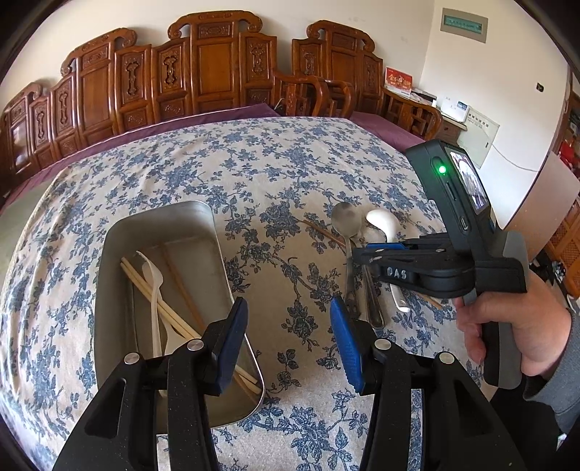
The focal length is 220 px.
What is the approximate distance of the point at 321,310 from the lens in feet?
0.693

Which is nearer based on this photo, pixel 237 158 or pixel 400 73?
pixel 237 158

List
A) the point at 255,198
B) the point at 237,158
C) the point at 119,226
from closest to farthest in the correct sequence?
the point at 119,226 → the point at 255,198 → the point at 237,158

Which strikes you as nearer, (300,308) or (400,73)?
(300,308)

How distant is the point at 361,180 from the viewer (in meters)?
0.388

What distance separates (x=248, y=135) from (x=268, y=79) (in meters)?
0.857

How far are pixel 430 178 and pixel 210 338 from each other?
0.158 metres

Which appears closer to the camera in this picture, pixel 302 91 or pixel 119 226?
pixel 119 226

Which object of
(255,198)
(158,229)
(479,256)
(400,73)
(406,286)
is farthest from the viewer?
(400,73)

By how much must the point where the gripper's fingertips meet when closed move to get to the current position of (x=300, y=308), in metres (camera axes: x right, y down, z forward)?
(0.011, 0.025, 0.080)

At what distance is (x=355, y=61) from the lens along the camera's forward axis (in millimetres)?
1067

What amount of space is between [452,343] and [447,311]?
1.70 inches

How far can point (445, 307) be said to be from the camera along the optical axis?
22.0 centimetres

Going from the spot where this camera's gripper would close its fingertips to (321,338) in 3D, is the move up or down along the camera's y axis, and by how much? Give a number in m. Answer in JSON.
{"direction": "down", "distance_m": 0.050}

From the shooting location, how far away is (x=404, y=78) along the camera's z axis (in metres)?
1.194

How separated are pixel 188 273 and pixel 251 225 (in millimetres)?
101

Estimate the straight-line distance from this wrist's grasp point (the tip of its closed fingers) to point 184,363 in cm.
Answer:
7.6

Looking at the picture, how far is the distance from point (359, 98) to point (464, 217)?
61.11 inches

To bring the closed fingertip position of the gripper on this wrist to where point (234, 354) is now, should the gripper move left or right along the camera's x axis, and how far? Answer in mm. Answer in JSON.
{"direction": "left", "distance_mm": 23}

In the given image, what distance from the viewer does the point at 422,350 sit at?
0.184m

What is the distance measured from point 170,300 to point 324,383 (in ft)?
0.541

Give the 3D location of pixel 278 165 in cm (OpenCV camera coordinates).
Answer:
(-2.0, -14.8, 39.1)

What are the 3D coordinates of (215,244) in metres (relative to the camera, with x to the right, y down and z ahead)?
(-0.086, -0.003, 0.249)

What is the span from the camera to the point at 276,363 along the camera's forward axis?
0.173 m

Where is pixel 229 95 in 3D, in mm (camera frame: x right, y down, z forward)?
(-330, -830, 989)

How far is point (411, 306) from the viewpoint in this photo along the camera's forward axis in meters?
0.220

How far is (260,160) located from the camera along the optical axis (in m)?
0.397
